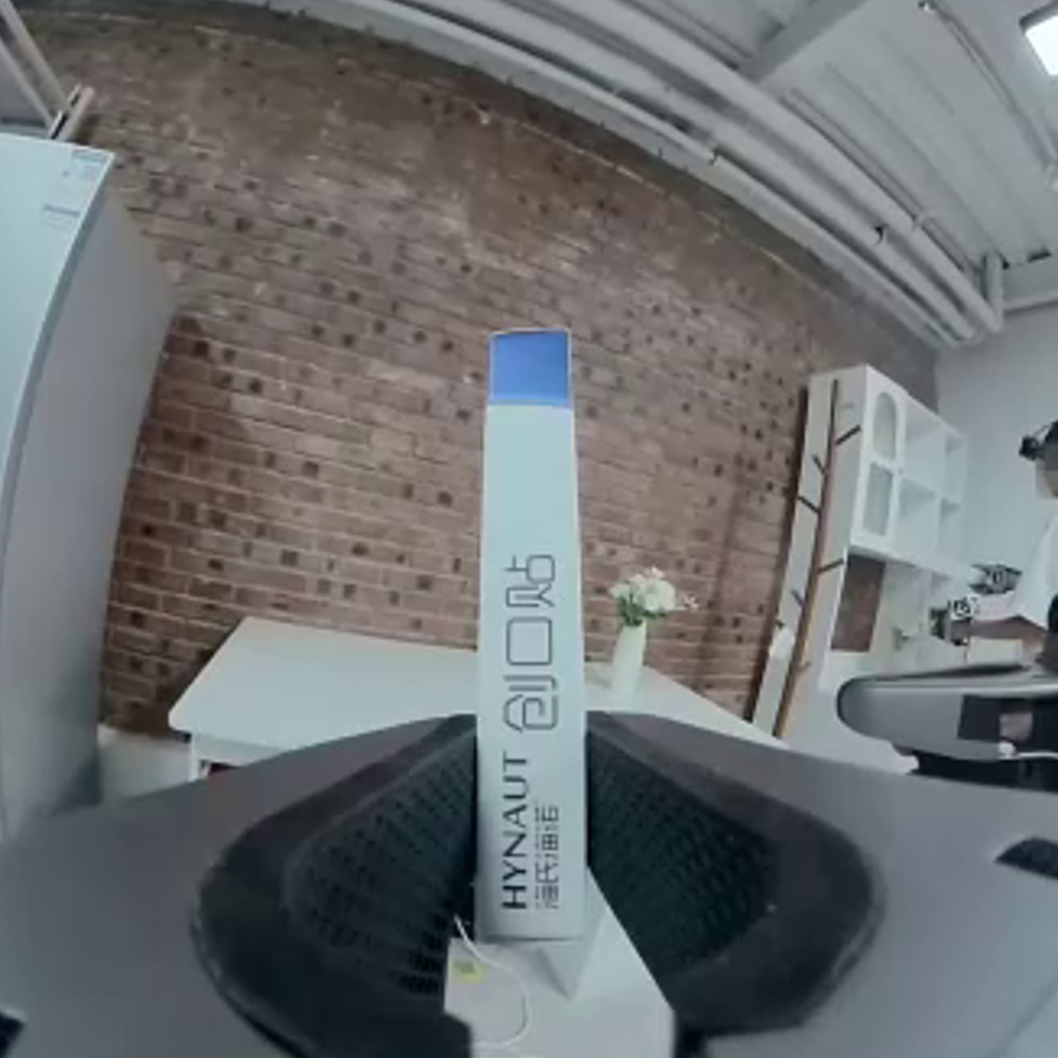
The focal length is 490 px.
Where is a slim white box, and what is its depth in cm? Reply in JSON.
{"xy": [527, 712], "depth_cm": 10.3}
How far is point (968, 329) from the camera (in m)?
2.126
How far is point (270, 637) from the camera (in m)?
1.036
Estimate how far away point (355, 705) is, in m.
0.810
